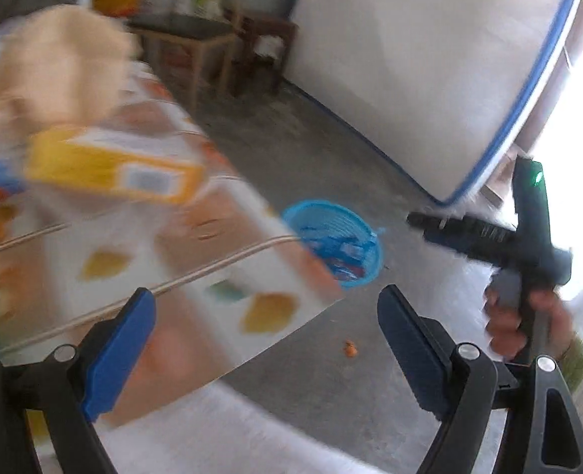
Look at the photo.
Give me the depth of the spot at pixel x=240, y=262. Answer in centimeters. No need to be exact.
26

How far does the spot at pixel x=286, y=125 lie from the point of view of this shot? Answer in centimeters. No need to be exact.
146

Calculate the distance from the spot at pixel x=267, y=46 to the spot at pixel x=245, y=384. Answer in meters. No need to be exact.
1.51

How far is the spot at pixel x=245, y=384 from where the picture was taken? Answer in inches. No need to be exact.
25

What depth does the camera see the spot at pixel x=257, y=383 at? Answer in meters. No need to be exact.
0.65

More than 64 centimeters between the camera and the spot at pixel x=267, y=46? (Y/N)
Y.

